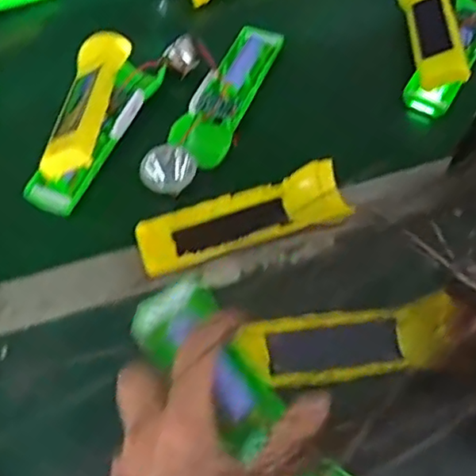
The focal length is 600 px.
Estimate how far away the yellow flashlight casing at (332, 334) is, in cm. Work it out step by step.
Endpoints: (239, 347), (457, 311)
Actual span ≈ 15.1 cm
Span in pixels = √((457 - 239)² + (347 - 311)²) = 221 px
Depth = focal length · actual span / span in pixels = 600 · 15.1 / 221 = 41.0 cm
